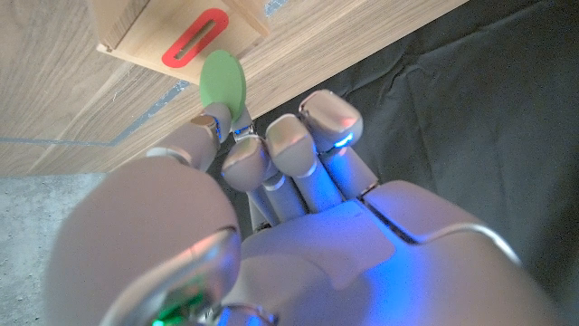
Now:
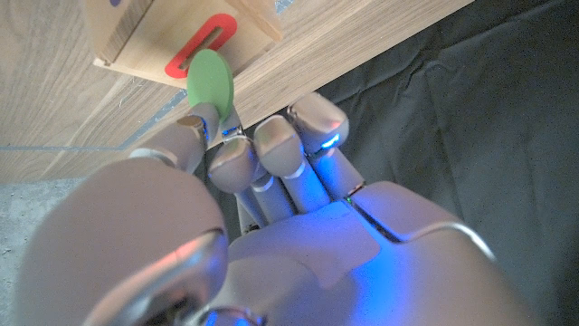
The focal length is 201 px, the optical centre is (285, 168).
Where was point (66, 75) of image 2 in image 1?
[63, 66]
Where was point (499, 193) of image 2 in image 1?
[474, 187]
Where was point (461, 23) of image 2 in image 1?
[438, 31]
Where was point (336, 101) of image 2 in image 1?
hidden
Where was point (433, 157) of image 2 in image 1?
[415, 154]
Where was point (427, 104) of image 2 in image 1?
[408, 105]
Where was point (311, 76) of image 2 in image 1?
[301, 77]
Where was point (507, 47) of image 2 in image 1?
[477, 53]
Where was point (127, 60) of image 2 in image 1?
[127, 47]
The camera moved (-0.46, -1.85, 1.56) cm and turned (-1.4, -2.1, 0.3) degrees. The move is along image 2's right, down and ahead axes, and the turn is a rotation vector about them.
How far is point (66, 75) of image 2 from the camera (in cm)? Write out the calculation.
In image 1: (63, 66)
Lens distortion: small, but non-square pixels can throw off triangulation
Estimated depth ≈ 24.5 cm
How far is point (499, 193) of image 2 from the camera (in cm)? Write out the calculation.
In image 1: (474, 187)
Lens distortion: small
Without the rotation = (474, 187) rotated by (1.4, 2.1, -0.3) degrees = (488, 182)
Disparity in x = 488 - 499 = -11 px
Pixels from centre = 488 - 285 = 203 px
Depth = (focal length · move right - pixels from centre · move ahead) / disparity = (201 · (-0.46) - 203 · 1.56) / (-11) = (-92.46 - 316.68) / (-11) = -409.14 / (-11) = 37.2 cm
